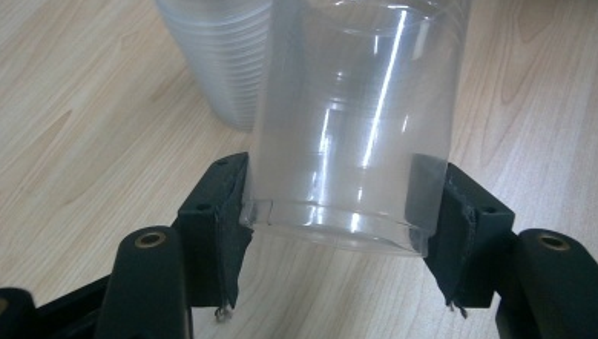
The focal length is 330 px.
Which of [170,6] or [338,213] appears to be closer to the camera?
[338,213]

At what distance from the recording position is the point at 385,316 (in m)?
0.173

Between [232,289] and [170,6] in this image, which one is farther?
[170,6]

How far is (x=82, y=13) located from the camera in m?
0.290

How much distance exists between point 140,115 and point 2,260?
12.2cm

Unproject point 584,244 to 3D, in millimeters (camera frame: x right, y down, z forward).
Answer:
(155, 41, 179)

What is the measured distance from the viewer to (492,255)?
0.244ft

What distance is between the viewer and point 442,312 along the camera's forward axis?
17.2 cm

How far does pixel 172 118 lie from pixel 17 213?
11.6 centimetres

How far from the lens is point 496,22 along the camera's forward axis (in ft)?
0.808

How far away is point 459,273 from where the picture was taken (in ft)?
0.249

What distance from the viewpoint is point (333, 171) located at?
74 millimetres

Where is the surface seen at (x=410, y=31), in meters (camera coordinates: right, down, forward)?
(0.025, -0.031, 0.074)

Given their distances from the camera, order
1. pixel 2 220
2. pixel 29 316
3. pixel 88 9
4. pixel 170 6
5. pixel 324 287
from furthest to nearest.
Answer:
1. pixel 88 9
2. pixel 2 220
3. pixel 324 287
4. pixel 170 6
5. pixel 29 316

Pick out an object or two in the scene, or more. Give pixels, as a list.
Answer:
- single clear plastic cup (358, 138)

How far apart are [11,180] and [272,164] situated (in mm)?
241

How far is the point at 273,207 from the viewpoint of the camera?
0.078 metres

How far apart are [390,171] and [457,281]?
0.099 feet
